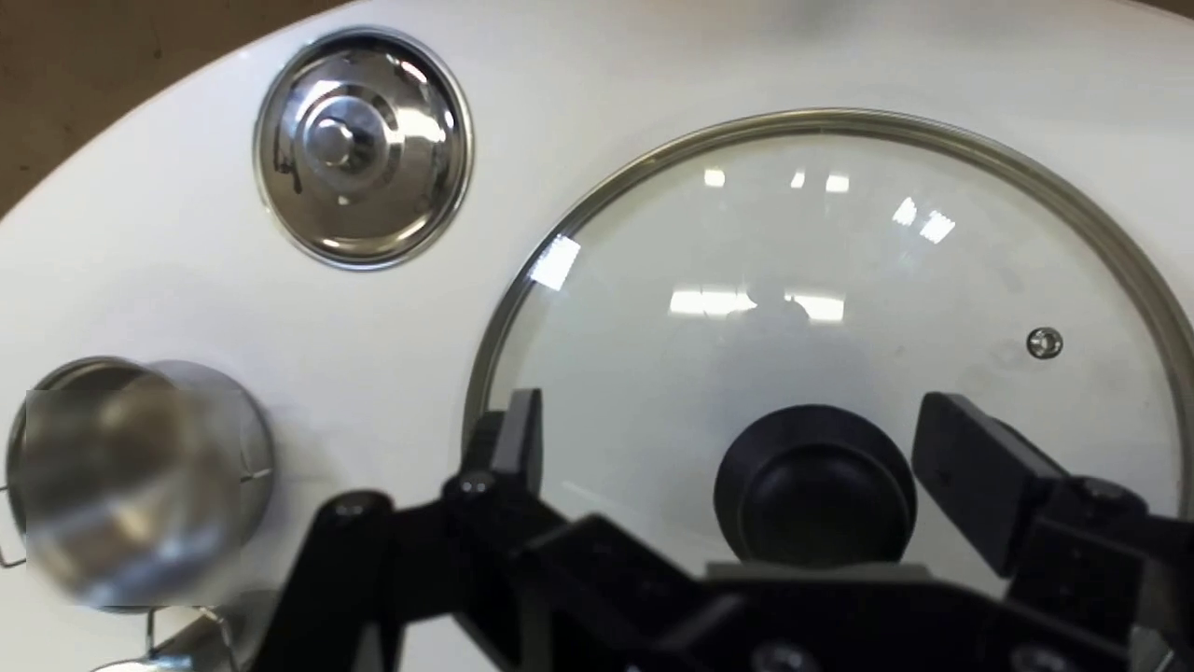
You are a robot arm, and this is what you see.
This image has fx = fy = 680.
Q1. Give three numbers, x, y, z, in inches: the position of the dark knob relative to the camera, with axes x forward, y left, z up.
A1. (7.6, -2.4, -1.7)

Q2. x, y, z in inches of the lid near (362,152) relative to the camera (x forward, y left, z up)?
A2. (10.6, 3.6, 2.9)

